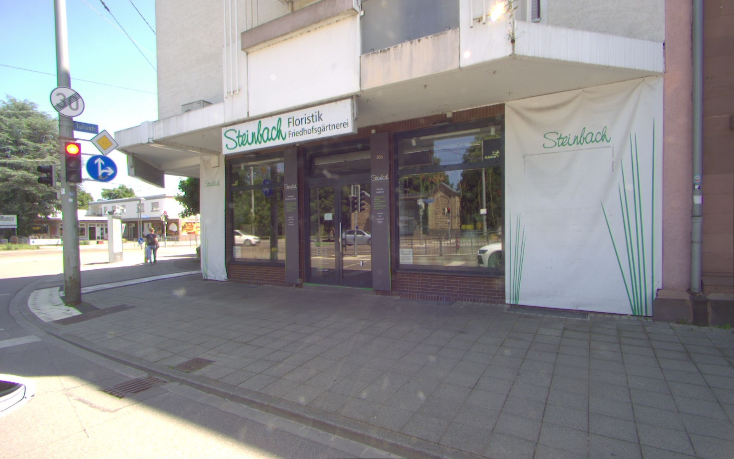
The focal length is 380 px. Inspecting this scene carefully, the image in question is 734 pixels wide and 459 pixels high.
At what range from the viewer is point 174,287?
948cm

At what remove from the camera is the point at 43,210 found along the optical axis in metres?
49.0

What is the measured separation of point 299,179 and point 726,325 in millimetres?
7532

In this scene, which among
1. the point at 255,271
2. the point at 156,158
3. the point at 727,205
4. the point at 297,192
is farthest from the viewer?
the point at 156,158

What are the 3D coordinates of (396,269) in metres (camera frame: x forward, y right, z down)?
(7.35, 0.57, 0.61)

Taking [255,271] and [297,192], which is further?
[255,271]

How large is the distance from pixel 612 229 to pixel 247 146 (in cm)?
619

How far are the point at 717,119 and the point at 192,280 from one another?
11.3 metres

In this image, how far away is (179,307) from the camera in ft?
23.7

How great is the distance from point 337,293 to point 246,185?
4463 mm

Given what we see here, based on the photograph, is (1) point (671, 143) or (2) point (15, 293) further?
(2) point (15, 293)

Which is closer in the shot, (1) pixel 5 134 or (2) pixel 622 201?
(2) pixel 622 201

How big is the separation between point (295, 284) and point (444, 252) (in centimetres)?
348

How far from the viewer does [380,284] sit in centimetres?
739

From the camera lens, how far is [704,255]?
496 cm

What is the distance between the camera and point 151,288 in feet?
31.2

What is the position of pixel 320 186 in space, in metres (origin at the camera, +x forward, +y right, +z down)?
(8.32, -1.05, -1.06)

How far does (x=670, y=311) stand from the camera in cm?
503

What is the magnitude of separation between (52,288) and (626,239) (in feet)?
43.9

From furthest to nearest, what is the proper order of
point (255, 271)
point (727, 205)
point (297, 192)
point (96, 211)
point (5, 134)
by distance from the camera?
point (96, 211) > point (5, 134) > point (255, 271) > point (297, 192) > point (727, 205)

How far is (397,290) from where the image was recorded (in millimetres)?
7389

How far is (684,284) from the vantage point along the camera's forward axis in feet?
16.8

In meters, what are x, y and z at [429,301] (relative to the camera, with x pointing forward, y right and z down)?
(6.91, 1.14, 1.15)
